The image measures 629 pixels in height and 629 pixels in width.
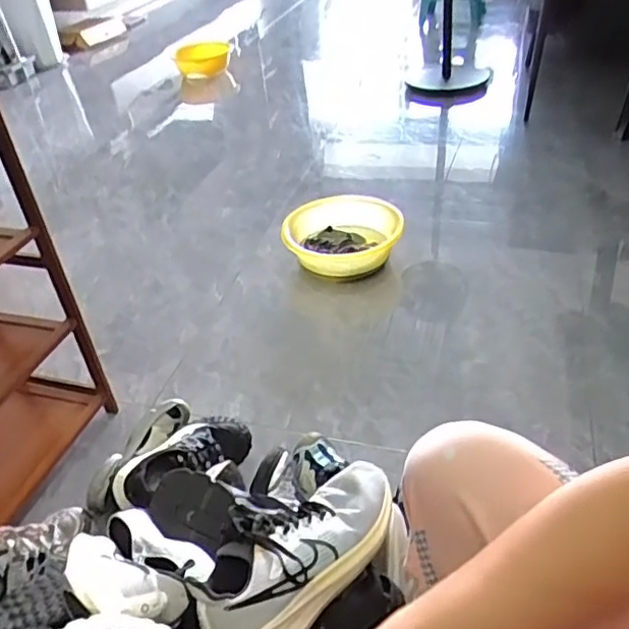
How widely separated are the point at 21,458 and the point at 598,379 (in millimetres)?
1018

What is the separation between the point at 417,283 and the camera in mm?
1326

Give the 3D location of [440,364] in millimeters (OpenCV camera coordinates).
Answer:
(246, 99, 1199)

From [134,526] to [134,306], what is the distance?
69.6cm

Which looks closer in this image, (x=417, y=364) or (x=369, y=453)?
(x=369, y=453)

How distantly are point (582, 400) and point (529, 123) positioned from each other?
106.3 cm

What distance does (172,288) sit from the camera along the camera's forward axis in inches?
57.38

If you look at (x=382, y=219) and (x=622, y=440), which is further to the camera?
(x=382, y=219)

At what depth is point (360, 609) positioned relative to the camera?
0.657m

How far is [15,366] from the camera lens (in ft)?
3.444

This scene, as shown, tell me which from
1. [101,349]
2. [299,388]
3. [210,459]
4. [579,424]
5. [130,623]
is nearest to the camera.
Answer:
[130,623]

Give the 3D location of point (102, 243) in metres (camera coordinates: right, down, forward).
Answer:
(-0.577, -0.192, 1.665)

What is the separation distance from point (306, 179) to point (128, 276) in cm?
63.7

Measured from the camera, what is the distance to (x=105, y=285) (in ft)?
4.691

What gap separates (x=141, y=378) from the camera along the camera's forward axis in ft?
3.971

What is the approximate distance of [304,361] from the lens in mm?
1234

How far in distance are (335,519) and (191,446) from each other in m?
0.341

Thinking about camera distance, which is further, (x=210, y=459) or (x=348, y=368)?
(x=348, y=368)

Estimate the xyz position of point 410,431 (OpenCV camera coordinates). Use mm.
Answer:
(169, 205, 1078)

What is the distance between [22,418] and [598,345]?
1.068 metres

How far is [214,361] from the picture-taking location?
1.267 meters

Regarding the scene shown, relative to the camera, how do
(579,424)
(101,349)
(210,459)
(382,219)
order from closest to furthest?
(210,459)
(579,424)
(101,349)
(382,219)

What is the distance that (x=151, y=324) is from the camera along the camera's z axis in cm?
133.7
